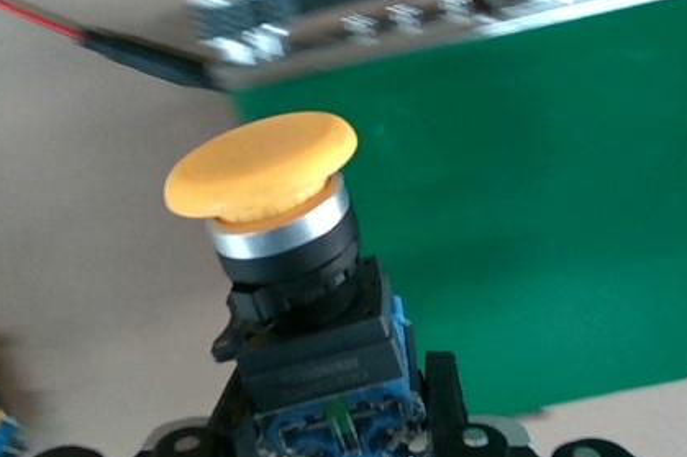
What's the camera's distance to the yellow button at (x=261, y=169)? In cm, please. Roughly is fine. Roughly 12cm.
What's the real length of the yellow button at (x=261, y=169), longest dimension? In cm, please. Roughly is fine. I make the yellow button at (x=261, y=169) about 4cm.
